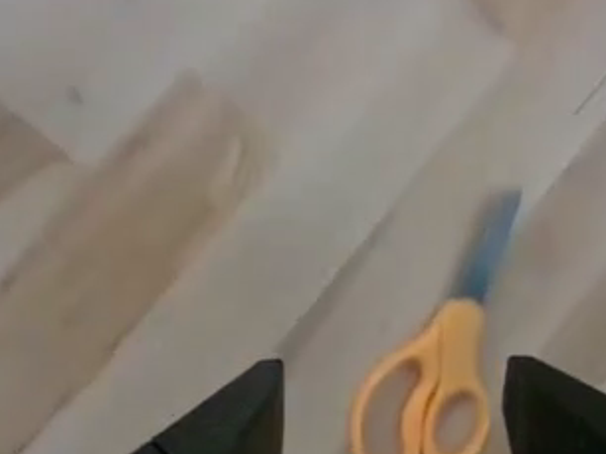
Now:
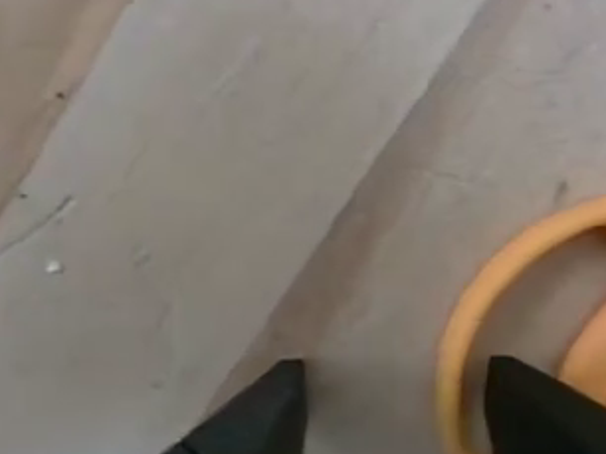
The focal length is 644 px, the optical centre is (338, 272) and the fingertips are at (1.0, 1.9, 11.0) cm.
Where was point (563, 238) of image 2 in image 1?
[392, 360]
